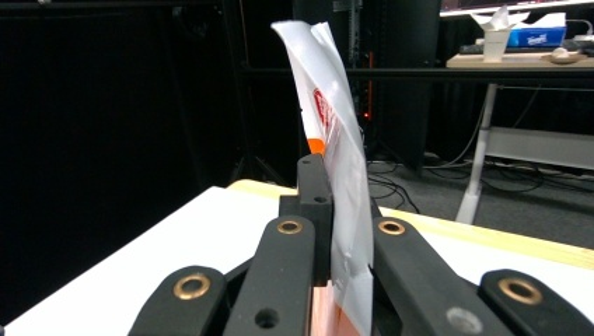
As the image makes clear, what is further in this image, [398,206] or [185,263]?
[398,206]

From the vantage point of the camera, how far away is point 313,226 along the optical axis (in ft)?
0.244

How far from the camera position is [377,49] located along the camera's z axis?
5.987 feet

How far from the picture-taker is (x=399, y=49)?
5.174 ft

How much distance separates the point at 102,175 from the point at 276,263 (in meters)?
1.161

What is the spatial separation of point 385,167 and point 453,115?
1.626 feet

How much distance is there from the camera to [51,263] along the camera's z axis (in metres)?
0.927

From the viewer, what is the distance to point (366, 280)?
7.0 cm

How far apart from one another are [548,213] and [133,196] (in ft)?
5.940

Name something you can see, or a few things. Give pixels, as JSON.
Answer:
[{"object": "packet", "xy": [335, 147]}]

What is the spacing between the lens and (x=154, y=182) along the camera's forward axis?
1205mm

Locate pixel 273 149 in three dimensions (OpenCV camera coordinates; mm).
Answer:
(-117, -97, 1588)

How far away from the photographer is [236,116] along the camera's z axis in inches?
57.86

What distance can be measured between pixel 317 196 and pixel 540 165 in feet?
6.898

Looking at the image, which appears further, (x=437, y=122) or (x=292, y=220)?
(x=437, y=122)

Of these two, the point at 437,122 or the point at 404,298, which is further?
the point at 437,122

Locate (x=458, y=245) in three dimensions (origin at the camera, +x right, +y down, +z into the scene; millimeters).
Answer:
(209, 100, 389)

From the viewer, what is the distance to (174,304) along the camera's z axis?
0.053m
